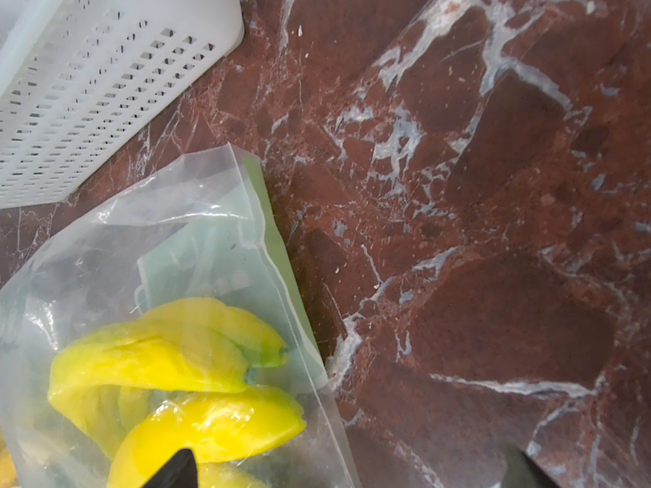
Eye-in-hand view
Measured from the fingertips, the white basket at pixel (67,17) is 20.1 cm away.
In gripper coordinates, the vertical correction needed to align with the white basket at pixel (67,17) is 10.0 cm up.
